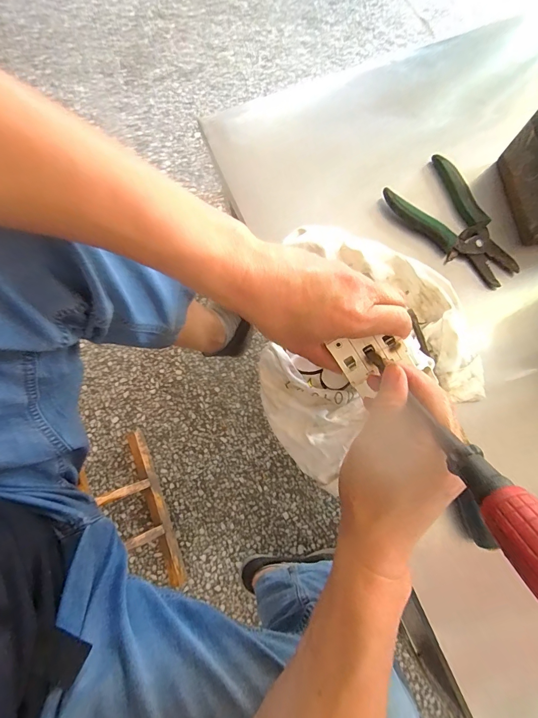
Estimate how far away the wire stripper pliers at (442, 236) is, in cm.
41.2
